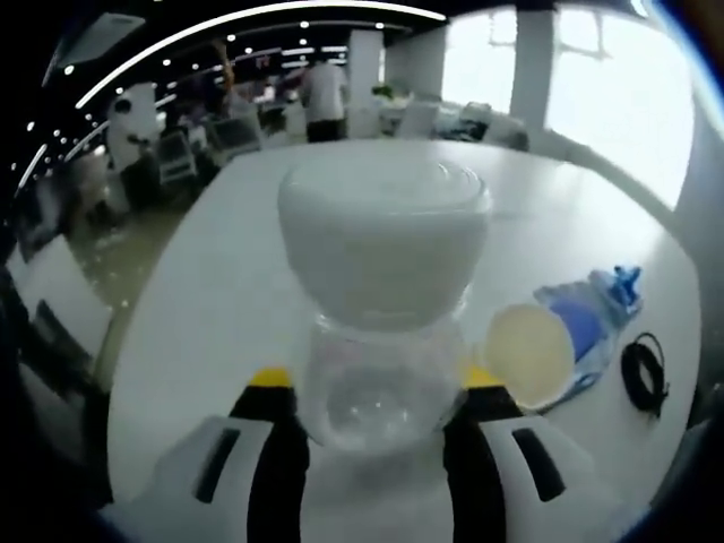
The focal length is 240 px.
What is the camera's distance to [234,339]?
194 mm

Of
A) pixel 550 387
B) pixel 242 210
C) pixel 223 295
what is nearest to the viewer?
pixel 550 387

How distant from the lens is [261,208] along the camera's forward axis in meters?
0.38

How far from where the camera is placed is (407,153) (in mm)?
665

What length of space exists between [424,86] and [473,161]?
4427 millimetres

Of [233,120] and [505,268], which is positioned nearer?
[505,268]

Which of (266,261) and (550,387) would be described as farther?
(266,261)

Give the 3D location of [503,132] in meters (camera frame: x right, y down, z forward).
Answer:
(1.152, -1.170, 1.648)

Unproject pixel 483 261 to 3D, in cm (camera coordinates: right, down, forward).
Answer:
(14.5, -0.6, 29.2)

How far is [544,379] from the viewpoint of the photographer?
0.10 meters

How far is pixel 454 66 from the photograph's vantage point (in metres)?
2.81

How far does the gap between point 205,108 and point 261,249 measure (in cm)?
318.6

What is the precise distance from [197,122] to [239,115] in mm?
1368

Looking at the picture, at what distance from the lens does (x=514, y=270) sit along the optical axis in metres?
0.28

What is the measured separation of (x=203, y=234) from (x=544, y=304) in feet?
1.61

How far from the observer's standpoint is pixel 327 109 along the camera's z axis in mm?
2044

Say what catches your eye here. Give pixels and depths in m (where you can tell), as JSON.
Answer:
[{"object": "cable", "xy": [645, 375]}, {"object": "cup", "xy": [529, 355], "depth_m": 0.109}, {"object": "blue packet", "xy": [594, 321]}, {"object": "clear plastic bottle", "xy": [385, 338]}]

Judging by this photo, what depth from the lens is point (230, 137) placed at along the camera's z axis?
1.58m
